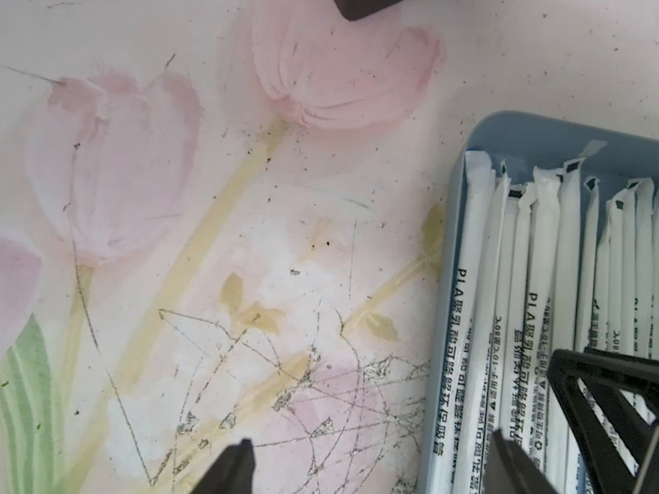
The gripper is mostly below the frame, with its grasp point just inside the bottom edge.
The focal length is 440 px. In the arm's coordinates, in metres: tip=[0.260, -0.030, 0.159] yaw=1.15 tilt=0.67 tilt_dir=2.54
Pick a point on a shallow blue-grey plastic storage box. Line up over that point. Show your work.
Shallow blue-grey plastic storage box: pixel (526, 140)
Where the gripper would land: (337, 376)
Offset right in the picture ≈ 0.100 m
Offset up in the picture ≈ 0.116 m
Picture right, in the arm's axes = (cos(yaw), sin(yaw)) = (cos(1.15), sin(1.15)) = (0.408, 0.913)
Picture up, in the arm's axes = (-sin(yaw), cos(yaw)) = (-0.913, 0.408)
Move = offset right × picture right + offset up × picture up = 0.100 × (0.408, 0.913) + 0.116 × (-0.913, 0.408) = (-0.065, 0.139) m
Target = tip + move = (0.260, -0.030) + (-0.065, 0.139) = (0.195, 0.109) m
Length of the move = √((-0.065)² + 0.139²) = 0.153 m
Lined up to begin with (within 0.02 m)? 0.153 ≥ 0.02, so no
